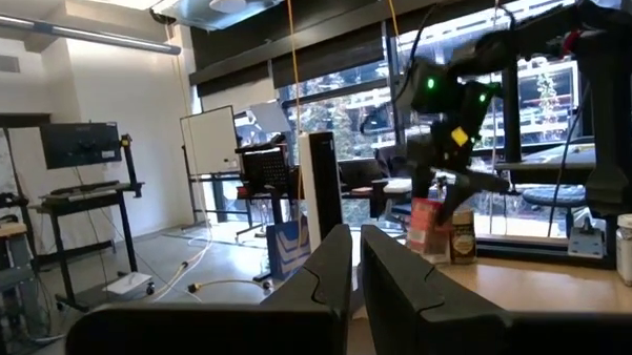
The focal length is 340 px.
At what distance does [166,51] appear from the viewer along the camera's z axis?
16.014ft

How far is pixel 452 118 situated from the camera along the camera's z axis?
486 mm

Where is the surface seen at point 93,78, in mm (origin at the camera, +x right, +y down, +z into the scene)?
(-2897, -1292, 4375)

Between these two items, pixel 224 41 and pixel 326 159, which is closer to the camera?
pixel 326 159

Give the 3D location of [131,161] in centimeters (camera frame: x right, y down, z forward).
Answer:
(-145.3, -12.9, 266.6)

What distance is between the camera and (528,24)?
498 millimetres

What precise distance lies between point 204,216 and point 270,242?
2385mm

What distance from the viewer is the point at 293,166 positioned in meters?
2.66

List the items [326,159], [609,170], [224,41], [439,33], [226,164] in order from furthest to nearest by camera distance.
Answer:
1. [224,41]
2. [226,164]
3. [439,33]
4. [326,159]
5. [609,170]

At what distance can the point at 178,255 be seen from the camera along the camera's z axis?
12.890ft

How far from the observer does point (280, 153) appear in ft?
8.55

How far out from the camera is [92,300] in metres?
2.67

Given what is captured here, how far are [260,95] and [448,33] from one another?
238.6 centimetres

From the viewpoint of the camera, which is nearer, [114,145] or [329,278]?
[329,278]

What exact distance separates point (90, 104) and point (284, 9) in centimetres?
275.4

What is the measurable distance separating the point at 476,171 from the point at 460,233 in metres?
0.26

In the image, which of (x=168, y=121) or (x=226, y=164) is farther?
(x=168, y=121)

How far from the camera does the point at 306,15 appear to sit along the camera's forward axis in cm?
394.1

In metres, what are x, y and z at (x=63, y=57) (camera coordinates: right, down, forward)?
(-3.186, -1.520, 4.244)

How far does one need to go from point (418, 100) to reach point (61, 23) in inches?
202.15

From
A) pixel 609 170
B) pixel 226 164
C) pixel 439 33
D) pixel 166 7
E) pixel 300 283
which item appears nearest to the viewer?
pixel 300 283

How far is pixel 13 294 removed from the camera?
2.32 meters

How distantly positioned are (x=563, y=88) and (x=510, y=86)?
7.512 feet
